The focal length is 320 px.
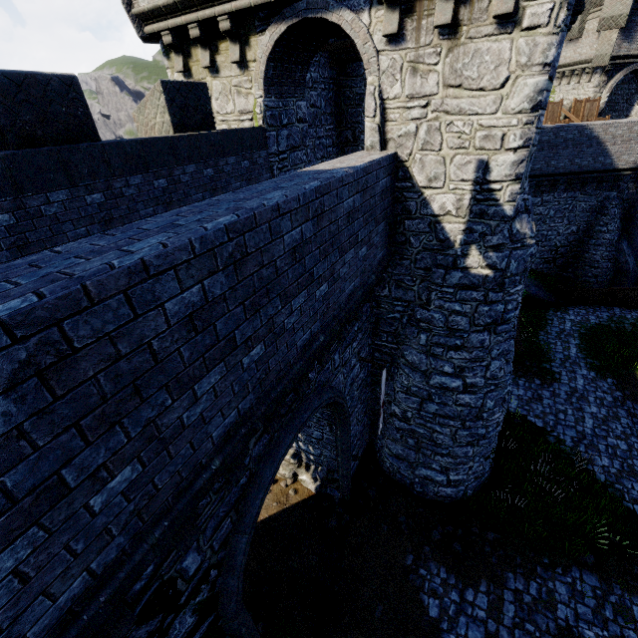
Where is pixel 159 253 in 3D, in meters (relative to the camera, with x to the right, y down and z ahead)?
(-1.30, -0.53, 2.60)

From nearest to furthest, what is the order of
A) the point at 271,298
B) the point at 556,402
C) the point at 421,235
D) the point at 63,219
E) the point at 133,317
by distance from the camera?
1. the point at 133,317
2. the point at 271,298
3. the point at 63,219
4. the point at 421,235
5. the point at 556,402

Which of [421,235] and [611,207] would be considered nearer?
[421,235]

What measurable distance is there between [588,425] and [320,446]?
11653mm

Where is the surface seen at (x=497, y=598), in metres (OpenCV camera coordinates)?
(5.06, 7.90, 9.02)

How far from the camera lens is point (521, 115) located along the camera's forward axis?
6188mm

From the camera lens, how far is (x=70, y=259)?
8.07 feet

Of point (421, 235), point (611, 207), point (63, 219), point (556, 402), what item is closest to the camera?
point (63, 219)

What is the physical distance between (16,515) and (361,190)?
611 centimetres

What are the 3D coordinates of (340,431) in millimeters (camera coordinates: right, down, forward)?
(643, 3365, 9570)

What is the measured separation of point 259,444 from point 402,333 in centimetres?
602

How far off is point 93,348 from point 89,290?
1.38 feet

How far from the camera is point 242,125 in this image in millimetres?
9023

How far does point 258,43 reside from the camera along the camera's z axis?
7.75 metres

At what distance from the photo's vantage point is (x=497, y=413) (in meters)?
9.91

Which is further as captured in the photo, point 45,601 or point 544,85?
point 544,85

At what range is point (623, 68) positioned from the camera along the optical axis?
2077cm

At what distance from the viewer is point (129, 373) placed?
2.58m

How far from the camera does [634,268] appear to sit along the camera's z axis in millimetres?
21609

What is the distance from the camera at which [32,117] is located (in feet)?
16.1

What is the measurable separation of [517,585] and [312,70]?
18.8 metres

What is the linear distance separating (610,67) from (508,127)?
23.9 metres

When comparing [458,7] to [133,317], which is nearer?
[133,317]
